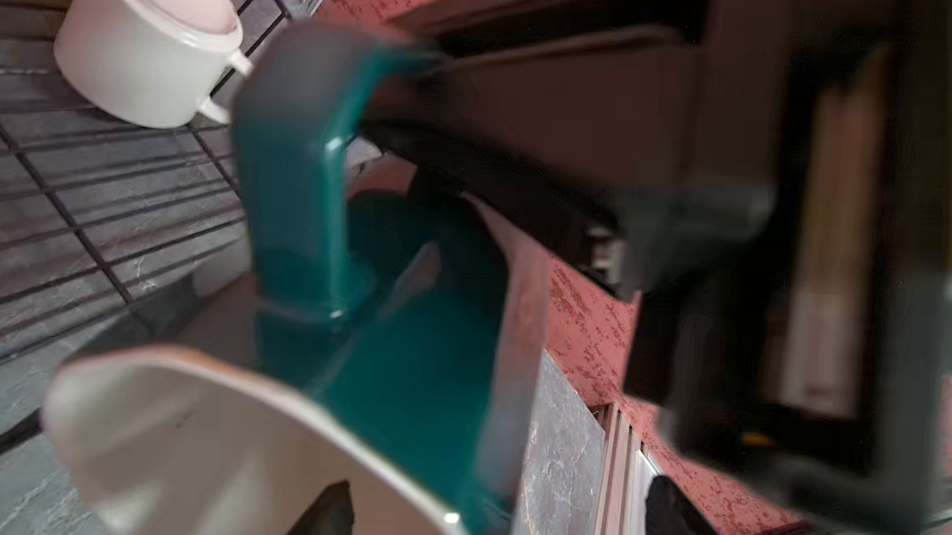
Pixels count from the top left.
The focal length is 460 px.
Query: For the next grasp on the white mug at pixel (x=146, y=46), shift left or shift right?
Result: left
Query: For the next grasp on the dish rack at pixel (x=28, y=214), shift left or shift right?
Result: left
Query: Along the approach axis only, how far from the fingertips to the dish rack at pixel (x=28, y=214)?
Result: approximately 18.6cm
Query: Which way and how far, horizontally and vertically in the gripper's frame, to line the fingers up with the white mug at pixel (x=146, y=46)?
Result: left: 21.3cm / up: 6.1cm
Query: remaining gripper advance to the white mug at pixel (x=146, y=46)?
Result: approximately 24.4cm
